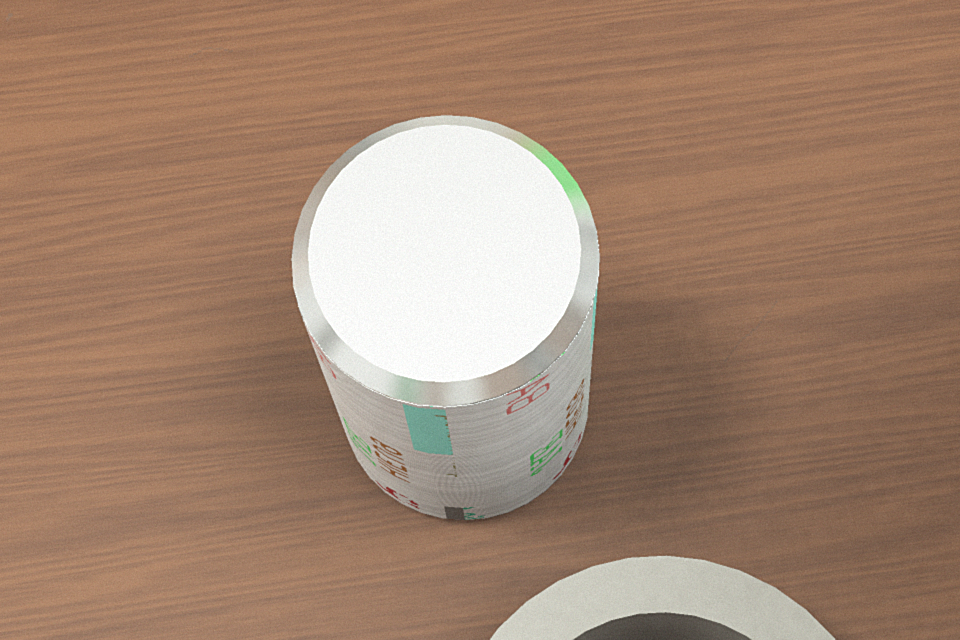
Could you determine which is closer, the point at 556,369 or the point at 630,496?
the point at 556,369

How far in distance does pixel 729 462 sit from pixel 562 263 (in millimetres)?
131

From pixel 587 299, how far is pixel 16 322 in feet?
0.650

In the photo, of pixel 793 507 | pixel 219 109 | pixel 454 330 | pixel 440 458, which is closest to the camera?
pixel 454 330

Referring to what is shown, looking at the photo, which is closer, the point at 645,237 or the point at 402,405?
the point at 402,405

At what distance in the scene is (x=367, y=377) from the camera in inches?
16.47

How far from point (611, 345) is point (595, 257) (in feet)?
0.395

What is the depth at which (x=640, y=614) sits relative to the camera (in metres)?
0.474

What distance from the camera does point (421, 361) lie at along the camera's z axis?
41.6cm

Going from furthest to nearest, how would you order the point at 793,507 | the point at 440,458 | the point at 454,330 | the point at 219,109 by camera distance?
the point at 219,109
the point at 793,507
the point at 440,458
the point at 454,330

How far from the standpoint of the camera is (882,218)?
21.75 inches

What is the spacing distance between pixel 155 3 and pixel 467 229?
0.636ft

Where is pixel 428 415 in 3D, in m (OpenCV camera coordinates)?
(-0.011, 0.020, 0.426)

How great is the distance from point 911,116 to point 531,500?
15.5cm

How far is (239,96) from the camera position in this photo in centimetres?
57.0

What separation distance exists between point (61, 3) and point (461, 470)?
20.4 centimetres

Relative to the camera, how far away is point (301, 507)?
0.533 m

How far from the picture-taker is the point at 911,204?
21.79 inches

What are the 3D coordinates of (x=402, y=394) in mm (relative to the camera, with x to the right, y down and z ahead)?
(-16, 16, 418)

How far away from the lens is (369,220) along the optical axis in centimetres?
42.6

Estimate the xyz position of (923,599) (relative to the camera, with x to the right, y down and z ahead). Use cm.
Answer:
(11.6, 7.3, 52.0)

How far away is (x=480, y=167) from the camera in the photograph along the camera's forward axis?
429mm

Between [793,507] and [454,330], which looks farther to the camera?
[793,507]
